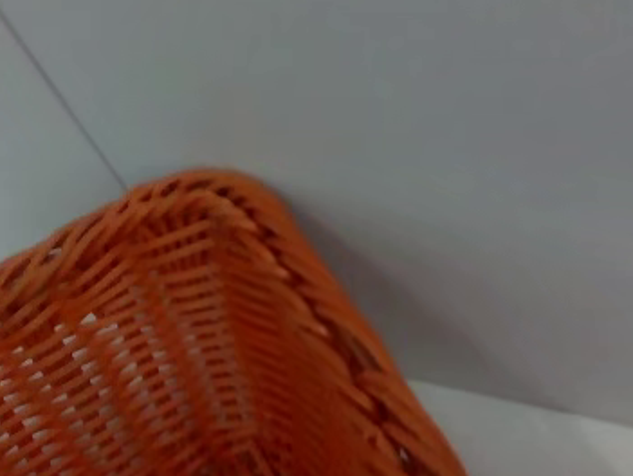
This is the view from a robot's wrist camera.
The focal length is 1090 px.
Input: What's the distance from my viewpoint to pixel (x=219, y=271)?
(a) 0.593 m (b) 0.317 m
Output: b
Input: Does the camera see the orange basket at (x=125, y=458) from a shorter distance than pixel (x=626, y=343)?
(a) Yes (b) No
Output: b
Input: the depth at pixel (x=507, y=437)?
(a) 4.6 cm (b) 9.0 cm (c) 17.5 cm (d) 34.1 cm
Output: d
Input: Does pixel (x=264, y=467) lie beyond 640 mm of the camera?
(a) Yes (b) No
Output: b
